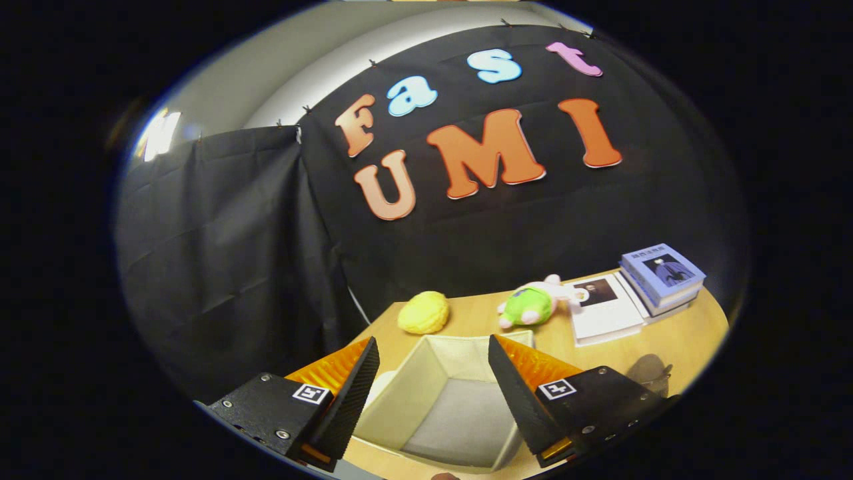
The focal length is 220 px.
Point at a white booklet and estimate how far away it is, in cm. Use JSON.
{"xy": [604, 309], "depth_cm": 36.0}
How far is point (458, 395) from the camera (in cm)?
32.4
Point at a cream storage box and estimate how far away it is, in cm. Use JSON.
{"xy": [400, 407], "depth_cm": 24.7}
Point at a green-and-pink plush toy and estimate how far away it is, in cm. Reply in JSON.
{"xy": [533, 305], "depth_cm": 41.6}
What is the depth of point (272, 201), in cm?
83.7
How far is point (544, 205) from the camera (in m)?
0.64
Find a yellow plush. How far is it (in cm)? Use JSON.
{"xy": [424, 312], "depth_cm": 58.9}
